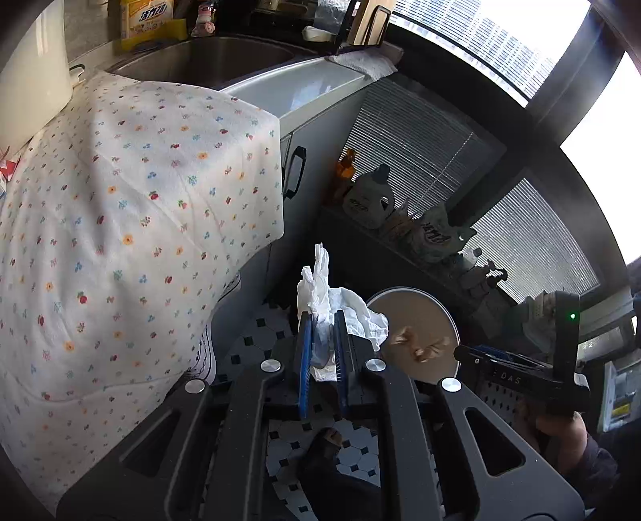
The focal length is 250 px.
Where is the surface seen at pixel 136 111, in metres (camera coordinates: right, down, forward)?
(-0.192, -0.152, 0.170)

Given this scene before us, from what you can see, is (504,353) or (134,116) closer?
(134,116)

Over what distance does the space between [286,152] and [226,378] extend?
908 millimetres

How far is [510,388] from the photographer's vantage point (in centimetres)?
14.8

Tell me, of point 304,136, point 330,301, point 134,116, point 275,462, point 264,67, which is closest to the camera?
point 330,301

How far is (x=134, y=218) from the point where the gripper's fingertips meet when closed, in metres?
0.14

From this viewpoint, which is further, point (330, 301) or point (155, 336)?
point (155, 336)

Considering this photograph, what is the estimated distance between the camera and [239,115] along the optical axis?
0.666ft

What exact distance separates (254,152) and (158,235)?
0.12m

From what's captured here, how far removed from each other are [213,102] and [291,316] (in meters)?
0.97

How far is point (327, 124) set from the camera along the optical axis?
408 mm

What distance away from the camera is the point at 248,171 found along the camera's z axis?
0.715 feet

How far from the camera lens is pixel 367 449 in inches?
33.19

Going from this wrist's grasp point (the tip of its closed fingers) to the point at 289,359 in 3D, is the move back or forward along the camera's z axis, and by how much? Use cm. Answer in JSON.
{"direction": "back", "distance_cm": 4.9}

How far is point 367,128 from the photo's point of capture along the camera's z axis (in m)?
0.72

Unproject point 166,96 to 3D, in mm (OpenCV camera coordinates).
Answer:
(-173, -180, 192)

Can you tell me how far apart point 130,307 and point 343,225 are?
82.6 cm

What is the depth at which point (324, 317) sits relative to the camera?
0.13 m

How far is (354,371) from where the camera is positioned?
0.250ft

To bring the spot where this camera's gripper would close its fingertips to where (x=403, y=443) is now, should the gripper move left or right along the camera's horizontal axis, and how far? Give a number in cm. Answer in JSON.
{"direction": "right", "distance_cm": 2.0}

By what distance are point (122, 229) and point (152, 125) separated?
4.63 inches

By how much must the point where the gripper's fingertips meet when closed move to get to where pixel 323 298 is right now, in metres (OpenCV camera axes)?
(0.002, -0.011, 0.010)

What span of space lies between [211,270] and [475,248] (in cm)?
86.9

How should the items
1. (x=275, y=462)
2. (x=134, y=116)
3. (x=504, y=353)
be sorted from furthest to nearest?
(x=275, y=462)
(x=504, y=353)
(x=134, y=116)

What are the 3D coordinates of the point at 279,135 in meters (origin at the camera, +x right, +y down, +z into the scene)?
(-0.043, -0.128, 0.236)

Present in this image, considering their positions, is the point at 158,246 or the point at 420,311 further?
the point at 420,311

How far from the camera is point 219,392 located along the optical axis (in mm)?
67
